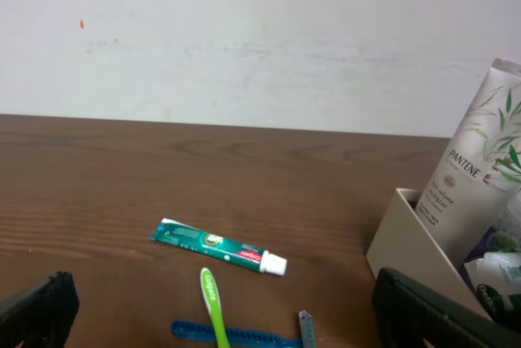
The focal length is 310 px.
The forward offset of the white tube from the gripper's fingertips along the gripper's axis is 13 cm.
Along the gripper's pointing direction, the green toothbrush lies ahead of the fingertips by 14 cm.
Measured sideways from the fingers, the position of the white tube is 19 cm to the right.
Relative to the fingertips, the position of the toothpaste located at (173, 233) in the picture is higher.
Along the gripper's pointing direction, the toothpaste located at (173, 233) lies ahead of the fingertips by 20 cm.
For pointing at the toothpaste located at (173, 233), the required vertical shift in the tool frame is down.
